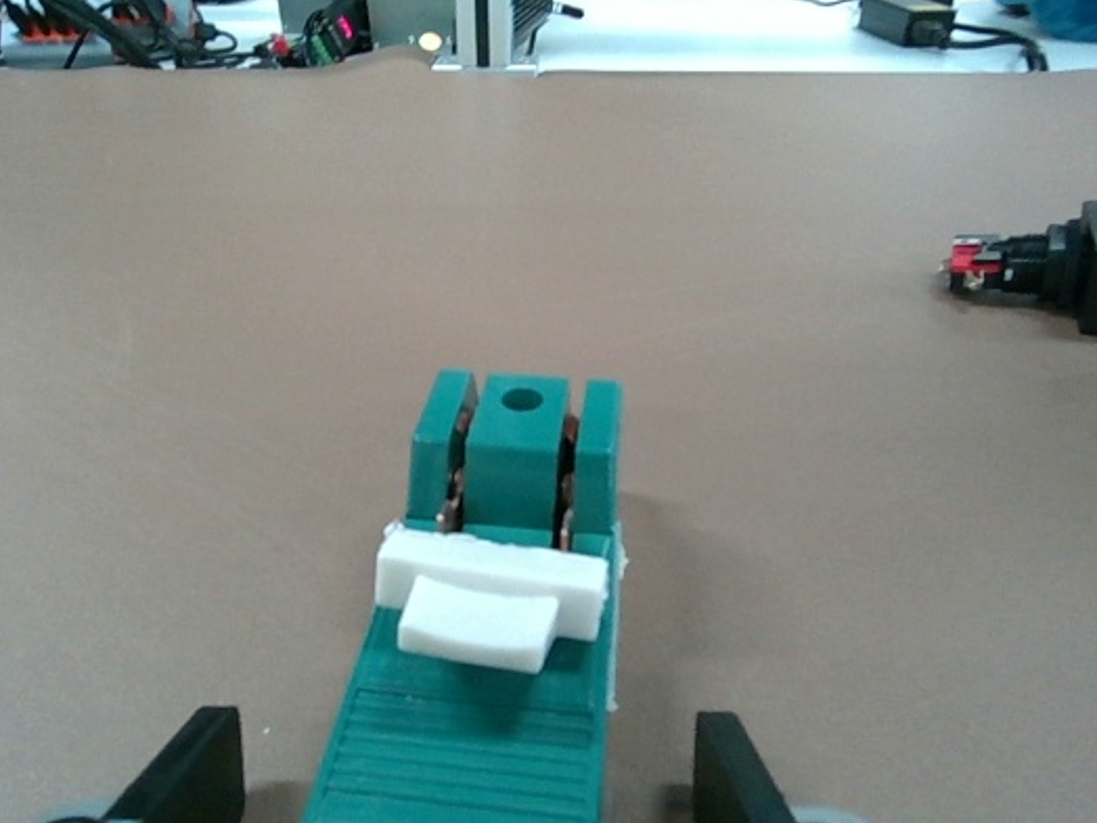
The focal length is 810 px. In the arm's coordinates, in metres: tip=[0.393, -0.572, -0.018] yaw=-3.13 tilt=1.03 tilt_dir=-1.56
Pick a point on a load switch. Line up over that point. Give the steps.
Load switch: pixel (469, 763)
Spot straight below the gripper: (466, 764)
Error right in the image: about 0.004 m
Error up in the image: about -0.024 m
Image right, in the arm's axes = (cos(yaw), sin(yaw)) = (cos(-3.13), sin(-3.13)) = (-1.000, -0.012)
Image up, in the arm's axes = (-sin(yaw), cos(yaw)) = (0.012, -1.000)
Move = error right * image right + error up * image up = 0.004 * (-1.000, -0.012) + (-0.024) * (0.012, -1.000) = (-0.004, 0.024) m
Target = tip + move = (0.393, -0.572) + (-0.004, 0.024) = (0.389, -0.548) m
Distance to move = sqrt((-0.004)^2 + 0.024^2) = 0.024 m
Lined up already (within 0.02 m)? 0.024 >= 0.02, so no
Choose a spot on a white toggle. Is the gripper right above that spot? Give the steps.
White toggle: pixel (478, 606)
Spot straight below the gripper: (466, 764)
Error right in the image: about 0.005 m
Error up in the image: about -0.006 m, after correcting for the viewing angle (in raw pixels, the point is above the landing spot)
Image right, in the arm's axes = (cos(yaw), sin(yaw)) = (cos(-3.13), sin(-3.13)) = (-1.000, -0.012)
Image up, in the arm's axes = (-sin(yaw), cos(yaw)) = (0.012, -1.000)
Move = error right * image right + error up * image up = 0.005 * (-1.000, -0.012) + (-0.006) * (0.012, -1.000) = (-0.005, 0.006) m
Target = tip + move = (0.393, -0.572) + (-0.005, 0.006) = (0.388, -0.566) m
Distance to move = sqrt((-0.005)^2 + 0.006^2) = 0.008 m
Lined up (within 0.02 m)? 0.008 < 0.02, so yes
